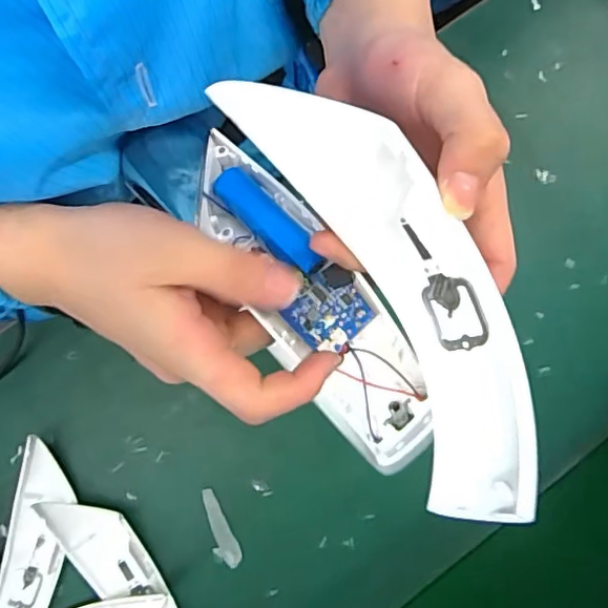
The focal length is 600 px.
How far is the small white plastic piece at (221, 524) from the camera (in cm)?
50.5
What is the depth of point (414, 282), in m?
0.20
